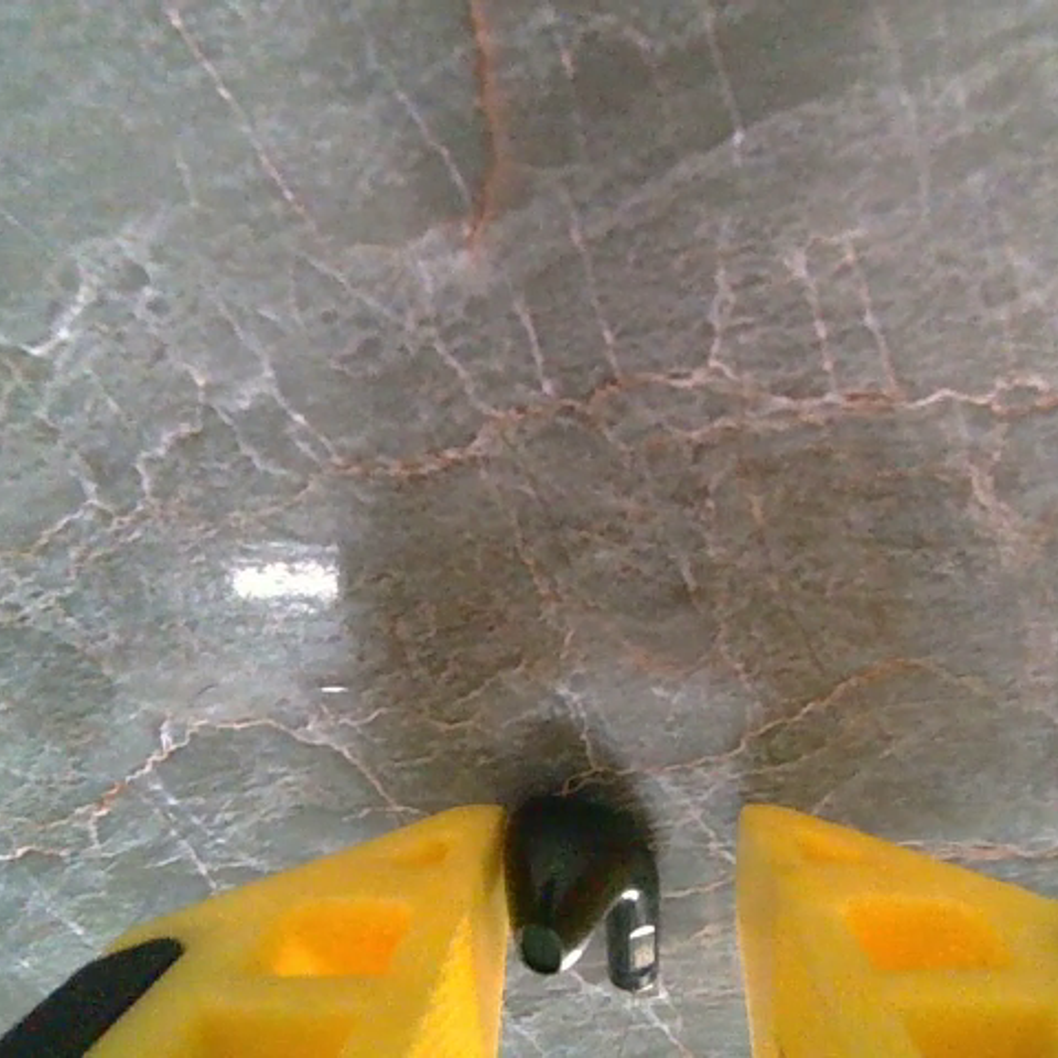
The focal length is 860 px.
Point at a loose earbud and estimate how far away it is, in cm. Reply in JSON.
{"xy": [576, 869], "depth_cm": 8.5}
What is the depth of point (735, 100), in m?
0.060
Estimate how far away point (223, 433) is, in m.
0.073
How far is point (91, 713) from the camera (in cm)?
8.8
